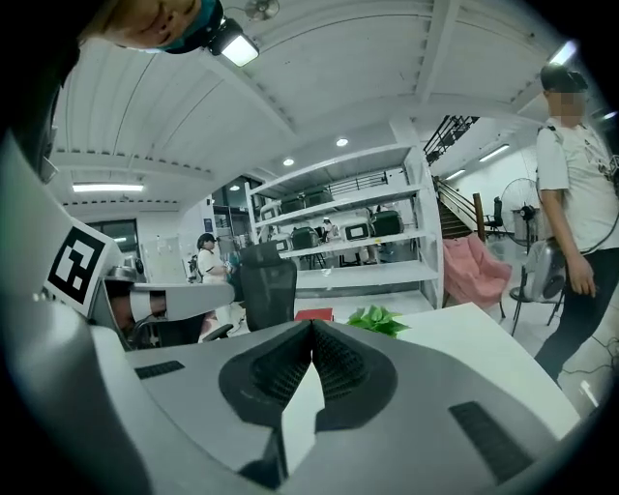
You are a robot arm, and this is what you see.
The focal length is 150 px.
Q: I'm trying to figure out if the spot at pixel [267, 246] or the spot at pixel [389, 266] is closer to the camera. Which?
A: The spot at pixel [267, 246]
Q: What is the distance between the camera and the spot at pixel [342, 290]?
A: 7.0 ft
Q: By what amount is the spot at pixel [201, 186] deeper than the spot at pixel [423, 202]?
A: 4.1 ft
Q: Of the spot at pixel [315, 205] and the spot at pixel [190, 189], which has the smaller depth?
A: The spot at pixel [315, 205]
Q: If you stretched a string from the spot at pixel [201, 186] straight to the spot at pixel [342, 290], how long would it be?
A: 11.7 ft
